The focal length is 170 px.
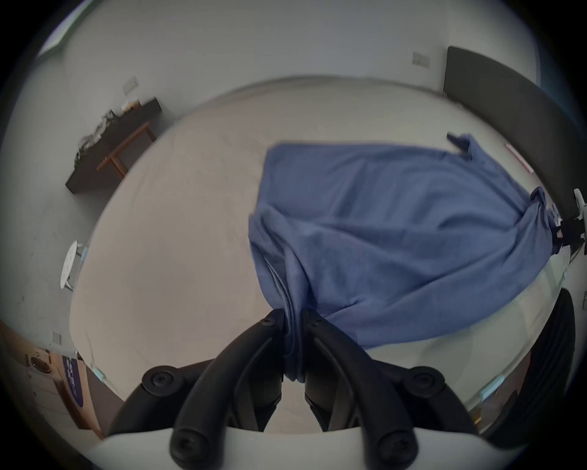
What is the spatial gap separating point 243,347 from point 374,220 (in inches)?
7.16

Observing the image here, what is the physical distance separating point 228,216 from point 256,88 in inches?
39.54

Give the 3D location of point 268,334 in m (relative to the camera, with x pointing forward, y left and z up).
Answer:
(0.078, 0.013, -0.050)

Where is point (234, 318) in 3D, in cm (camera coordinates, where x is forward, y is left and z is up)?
(15.8, 6.0, -8.5)

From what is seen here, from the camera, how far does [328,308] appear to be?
14.4 centimetres

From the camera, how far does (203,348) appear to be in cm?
14.2

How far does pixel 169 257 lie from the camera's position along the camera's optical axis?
210mm

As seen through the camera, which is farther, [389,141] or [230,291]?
[389,141]

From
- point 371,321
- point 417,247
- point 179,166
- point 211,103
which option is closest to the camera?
point 371,321

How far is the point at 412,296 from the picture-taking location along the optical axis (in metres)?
0.140

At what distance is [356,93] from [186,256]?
0.800m

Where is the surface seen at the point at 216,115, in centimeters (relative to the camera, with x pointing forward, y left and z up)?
(56.2, 32.0, 49.7)

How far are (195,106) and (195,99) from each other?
0.058 meters

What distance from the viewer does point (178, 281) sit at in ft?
0.616

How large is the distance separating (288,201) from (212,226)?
11.3 centimetres

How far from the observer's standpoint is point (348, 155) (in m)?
0.256

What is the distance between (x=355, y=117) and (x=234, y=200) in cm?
38.3

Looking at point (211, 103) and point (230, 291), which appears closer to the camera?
point (230, 291)

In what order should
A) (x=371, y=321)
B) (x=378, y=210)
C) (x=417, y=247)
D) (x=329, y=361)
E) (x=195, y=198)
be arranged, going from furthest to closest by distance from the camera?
(x=195, y=198), (x=378, y=210), (x=417, y=247), (x=371, y=321), (x=329, y=361)

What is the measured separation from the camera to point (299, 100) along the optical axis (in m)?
0.501

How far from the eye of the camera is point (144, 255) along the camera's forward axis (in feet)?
0.725

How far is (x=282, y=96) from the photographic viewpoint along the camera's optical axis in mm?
567

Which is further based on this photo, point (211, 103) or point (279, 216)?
point (211, 103)
